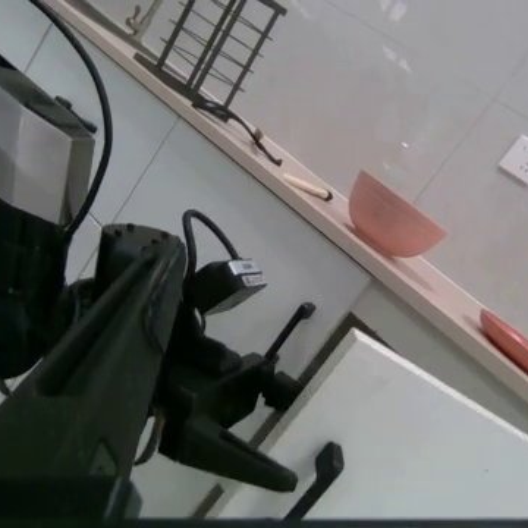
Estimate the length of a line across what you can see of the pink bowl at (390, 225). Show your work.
Actual size ≈ 12.1 cm
Edge pixels: (351, 196), (425, 251)
Apparent size = √((425 - 351)² + (251 - 196)²) = 92 px
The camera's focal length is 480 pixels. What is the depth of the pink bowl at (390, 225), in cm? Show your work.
Depth = focal length · actual size / apparent size = 480 · 12.1 / 92 = 63.1 cm
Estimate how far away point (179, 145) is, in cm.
70.8
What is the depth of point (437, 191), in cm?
113.7
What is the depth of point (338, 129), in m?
1.258
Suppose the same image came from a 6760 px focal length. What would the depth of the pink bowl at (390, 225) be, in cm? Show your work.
Depth = focal length · actual size / apparent size = 6760 · 12.1 / 92 = 889.1 cm
